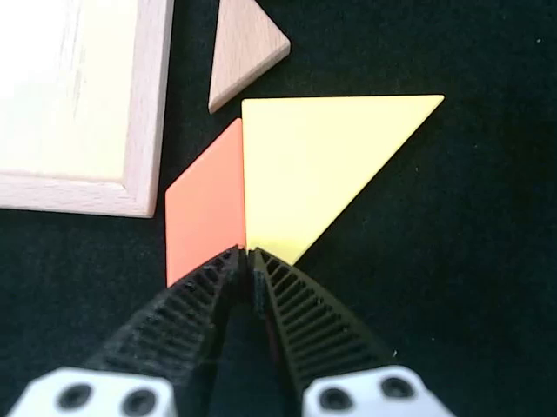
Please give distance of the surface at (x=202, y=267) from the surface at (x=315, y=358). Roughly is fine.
around 44 mm

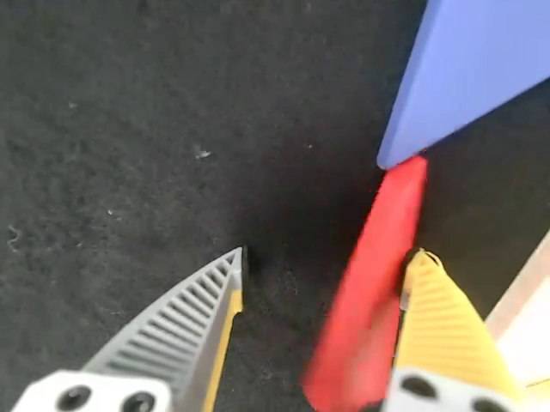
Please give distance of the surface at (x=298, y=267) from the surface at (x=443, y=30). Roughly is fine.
around 74 mm

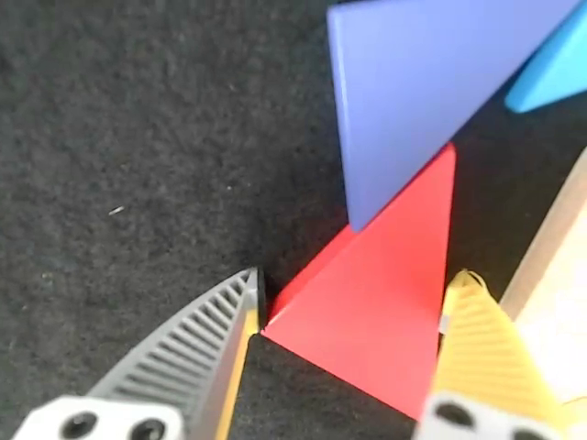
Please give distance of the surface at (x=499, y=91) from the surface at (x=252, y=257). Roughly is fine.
around 69 mm

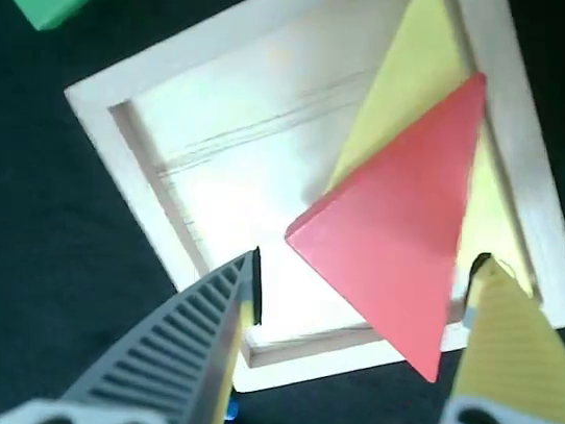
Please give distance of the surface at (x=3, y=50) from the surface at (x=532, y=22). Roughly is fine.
around 154 mm

